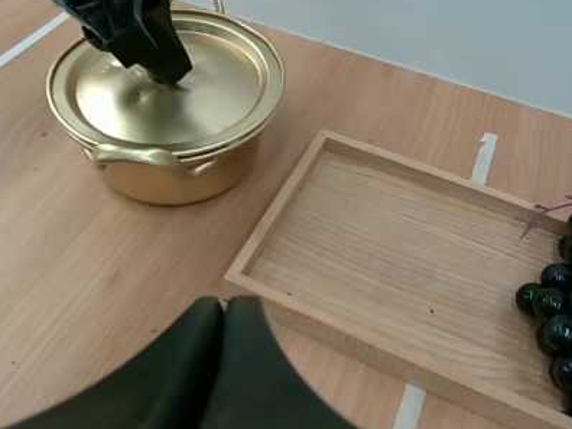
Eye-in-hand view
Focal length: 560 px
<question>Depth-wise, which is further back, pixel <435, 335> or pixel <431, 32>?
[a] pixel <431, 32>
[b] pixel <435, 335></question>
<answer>a</answer>
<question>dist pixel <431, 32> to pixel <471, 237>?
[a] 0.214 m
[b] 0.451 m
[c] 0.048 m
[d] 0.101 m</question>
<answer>a</answer>
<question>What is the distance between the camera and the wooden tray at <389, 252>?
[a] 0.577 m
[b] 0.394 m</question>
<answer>b</answer>
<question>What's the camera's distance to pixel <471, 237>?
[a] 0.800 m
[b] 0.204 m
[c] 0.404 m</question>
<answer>c</answer>
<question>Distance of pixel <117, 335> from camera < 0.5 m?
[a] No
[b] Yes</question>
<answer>b</answer>
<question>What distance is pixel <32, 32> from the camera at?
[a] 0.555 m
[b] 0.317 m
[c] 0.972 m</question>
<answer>a</answer>
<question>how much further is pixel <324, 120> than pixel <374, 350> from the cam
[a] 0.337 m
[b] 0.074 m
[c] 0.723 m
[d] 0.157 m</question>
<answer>d</answer>
